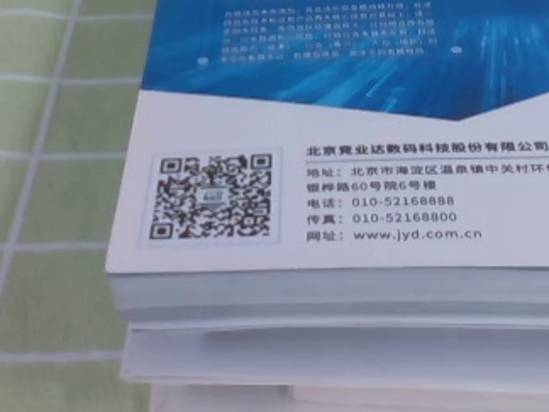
The distance between the lens and point <253, 336> is 9.9 inches.
From the look of it, point <229, 121> is 10.1 inches from the camera.
Of point <517, 272> and point <204, 124>, the one with the larger depth is point <204, 124>.
Point <270, 156> sits 9.8 inches from the camera.
